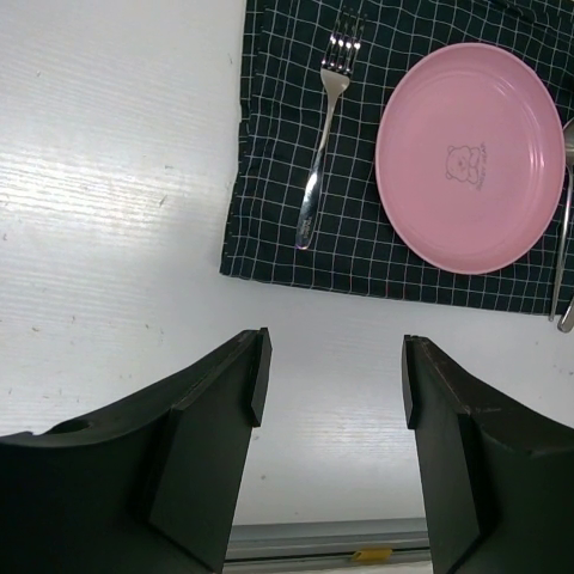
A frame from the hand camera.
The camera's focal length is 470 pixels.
Robot hand: nearer to the pink plate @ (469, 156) or to the spoon? The pink plate.
For alignment with the checked placemat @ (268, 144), would you move the gripper left or right? Left.
what is distance of the fork to the camera
(in centimeters) Roughly 38.2 centimetres.
how far forward along the approach axis is the checked placemat relative to the finger tips
(in centimeters) Roughly 24.1 centimetres.
Does the ray from the fingers go within 4.4 centimetres of the fork? (yes/no) No.
